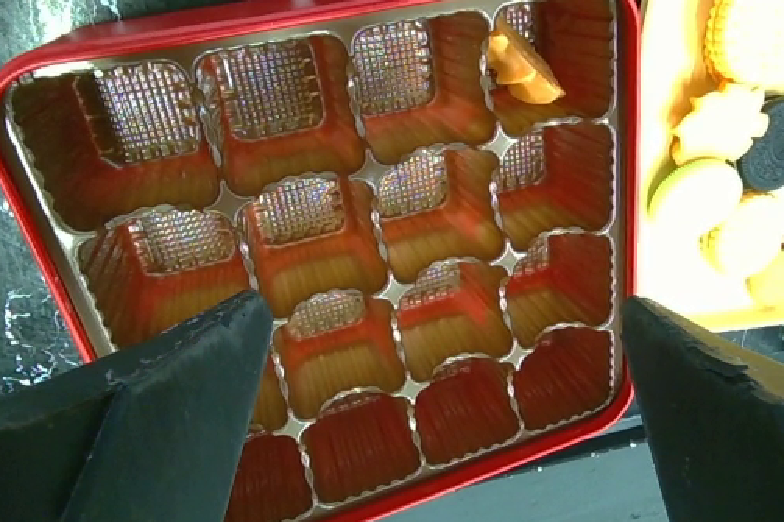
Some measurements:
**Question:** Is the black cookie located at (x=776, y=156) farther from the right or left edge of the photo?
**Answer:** left

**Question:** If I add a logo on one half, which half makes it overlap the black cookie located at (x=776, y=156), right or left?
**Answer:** right

